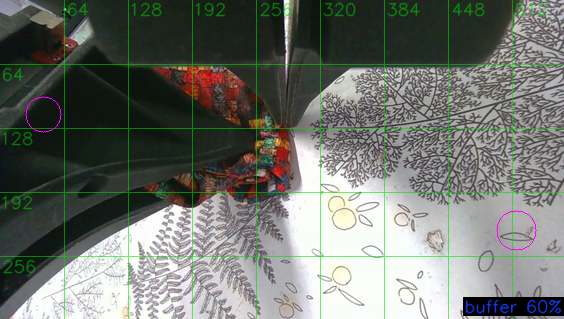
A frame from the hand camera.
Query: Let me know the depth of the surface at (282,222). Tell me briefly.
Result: Around 5.7 in.
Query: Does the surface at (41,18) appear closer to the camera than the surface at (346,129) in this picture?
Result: Yes
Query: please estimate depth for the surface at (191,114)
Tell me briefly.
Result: Its depth is about 5.1 in.
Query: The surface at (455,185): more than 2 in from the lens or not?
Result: Yes
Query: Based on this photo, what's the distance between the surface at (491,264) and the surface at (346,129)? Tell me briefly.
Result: 2.9 in
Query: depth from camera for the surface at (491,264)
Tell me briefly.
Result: 3.7 in from the camera.
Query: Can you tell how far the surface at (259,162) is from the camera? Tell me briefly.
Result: About 5.3 in from the camera.
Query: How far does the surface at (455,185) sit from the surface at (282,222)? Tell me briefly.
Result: ~3.1 in
